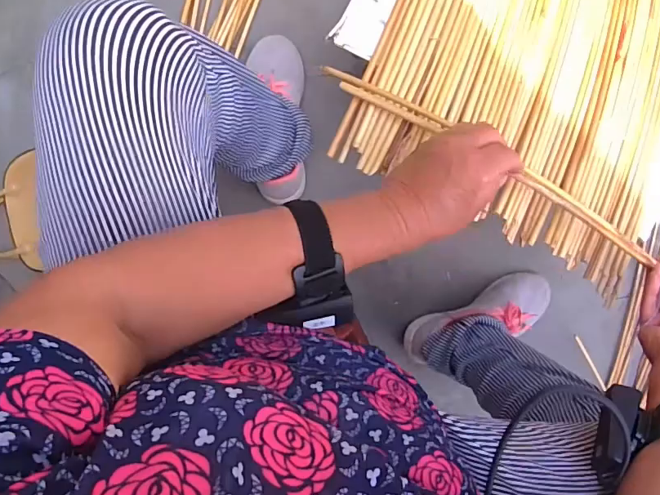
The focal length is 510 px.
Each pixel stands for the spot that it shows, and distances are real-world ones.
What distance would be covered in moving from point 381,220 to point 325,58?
1.520 feet

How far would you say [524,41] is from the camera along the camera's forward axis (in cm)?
48.8

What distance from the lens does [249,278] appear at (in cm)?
30.3

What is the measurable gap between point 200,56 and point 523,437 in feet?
1.35

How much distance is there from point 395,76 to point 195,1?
1.312ft

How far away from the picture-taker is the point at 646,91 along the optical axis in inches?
19.60

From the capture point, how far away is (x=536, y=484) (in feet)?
1.17

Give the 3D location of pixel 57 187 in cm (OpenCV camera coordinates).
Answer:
(-19.1, -4.6, 31.9)

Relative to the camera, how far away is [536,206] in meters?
0.51

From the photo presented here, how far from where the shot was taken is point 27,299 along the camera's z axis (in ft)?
0.78

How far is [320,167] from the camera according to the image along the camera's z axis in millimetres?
751

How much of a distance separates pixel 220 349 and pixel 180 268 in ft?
0.27

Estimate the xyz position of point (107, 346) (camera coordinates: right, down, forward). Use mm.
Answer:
(-115, 52, 241)

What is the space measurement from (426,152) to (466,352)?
1.190ft

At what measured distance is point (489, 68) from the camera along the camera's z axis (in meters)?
0.49

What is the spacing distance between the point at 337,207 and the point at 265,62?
41.8 cm

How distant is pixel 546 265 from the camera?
2.626 ft

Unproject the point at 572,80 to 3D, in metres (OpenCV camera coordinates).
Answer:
(0.278, -0.184, 0.494)
